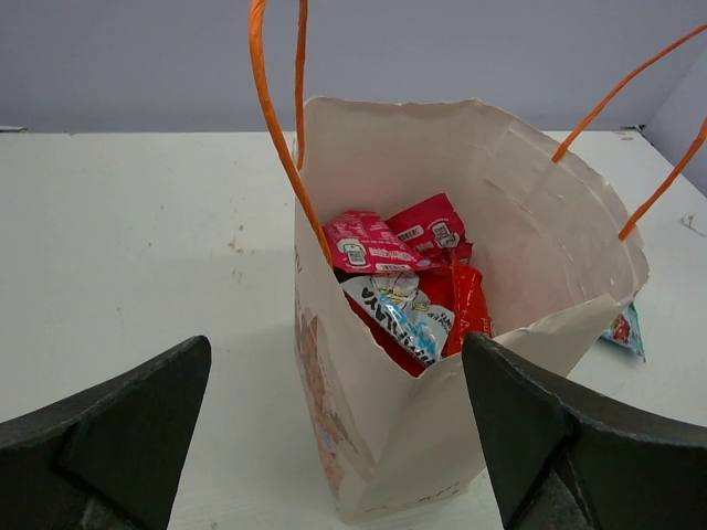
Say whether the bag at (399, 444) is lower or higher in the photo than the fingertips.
lower
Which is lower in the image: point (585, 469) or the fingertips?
point (585, 469)
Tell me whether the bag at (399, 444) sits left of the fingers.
no
